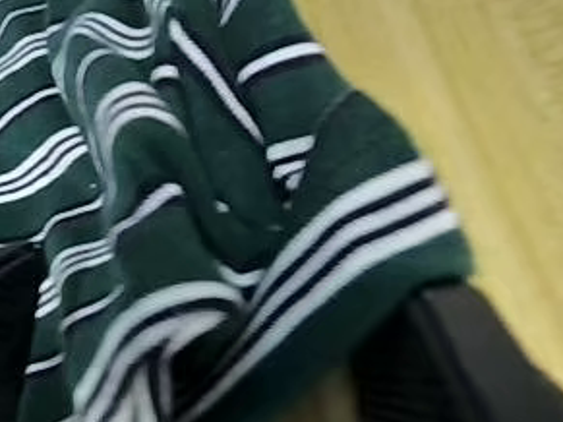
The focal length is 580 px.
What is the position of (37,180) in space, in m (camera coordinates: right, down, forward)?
(-0.059, -0.007, 0.134)

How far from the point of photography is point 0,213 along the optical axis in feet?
0.438

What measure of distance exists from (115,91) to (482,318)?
0.076 m

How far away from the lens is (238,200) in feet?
0.323

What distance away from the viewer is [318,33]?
0.416ft

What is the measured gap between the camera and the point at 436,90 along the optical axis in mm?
116

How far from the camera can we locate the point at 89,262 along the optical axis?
10.5 cm

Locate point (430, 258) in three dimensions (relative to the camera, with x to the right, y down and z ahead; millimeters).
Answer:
(20, 6, 85)

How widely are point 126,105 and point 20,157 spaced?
0.052 meters

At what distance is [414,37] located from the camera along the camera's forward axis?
12.3cm

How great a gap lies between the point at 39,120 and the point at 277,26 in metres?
0.069

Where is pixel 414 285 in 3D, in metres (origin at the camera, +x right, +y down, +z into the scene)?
(0.017, 0.010, 0.081)

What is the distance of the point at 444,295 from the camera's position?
0.076 m

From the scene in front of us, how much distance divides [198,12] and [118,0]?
0.114ft

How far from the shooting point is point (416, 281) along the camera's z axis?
8.2 centimetres

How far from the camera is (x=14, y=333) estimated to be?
80 millimetres
